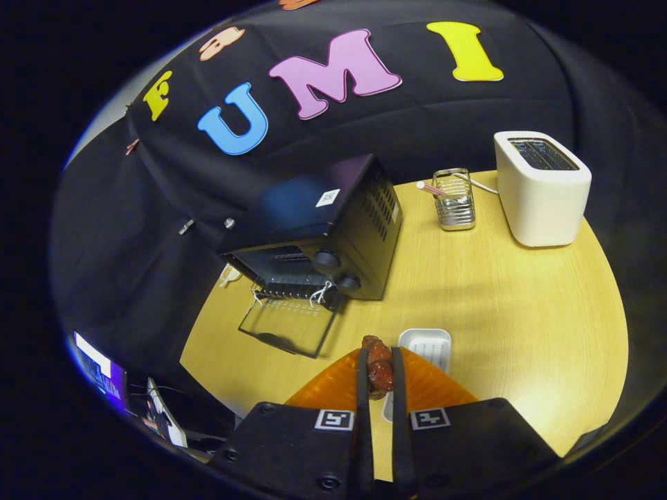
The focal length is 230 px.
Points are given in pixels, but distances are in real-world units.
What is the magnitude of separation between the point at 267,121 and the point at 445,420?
2.983 feet

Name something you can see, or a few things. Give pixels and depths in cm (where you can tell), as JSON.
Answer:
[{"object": "white toaster", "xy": [540, 190], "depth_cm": 19.9}, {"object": "toaster oven", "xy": [318, 230], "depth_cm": 29.1}, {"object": "small white tray", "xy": [429, 345], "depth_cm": 27.1}, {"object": "wire holder", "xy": [454, 199]}]

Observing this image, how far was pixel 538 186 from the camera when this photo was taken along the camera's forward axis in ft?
0.647

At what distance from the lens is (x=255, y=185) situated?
3.027ft

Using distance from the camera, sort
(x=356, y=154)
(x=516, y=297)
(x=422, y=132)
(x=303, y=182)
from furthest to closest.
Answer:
(x=356, y=154)
(x=422, y=132)
(x=303, y=182)
(x=516, y=297)

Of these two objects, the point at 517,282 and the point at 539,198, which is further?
the point at 517,282

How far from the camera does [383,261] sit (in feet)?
1.261

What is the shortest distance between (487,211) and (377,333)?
1.182 ft

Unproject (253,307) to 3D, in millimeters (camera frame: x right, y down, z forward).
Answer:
(-221, 170, 569)

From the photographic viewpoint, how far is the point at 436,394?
0.223 ft

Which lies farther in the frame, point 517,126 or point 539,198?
point 517,126

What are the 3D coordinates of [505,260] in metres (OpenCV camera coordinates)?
(0.285, 0.017, 0.302)

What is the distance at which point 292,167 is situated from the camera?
81.8 centimetres

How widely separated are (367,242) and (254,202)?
332 mm

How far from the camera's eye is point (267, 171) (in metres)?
0.859

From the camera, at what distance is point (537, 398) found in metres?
0.132

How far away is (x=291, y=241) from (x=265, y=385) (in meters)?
0.364

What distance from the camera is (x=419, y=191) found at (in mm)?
552
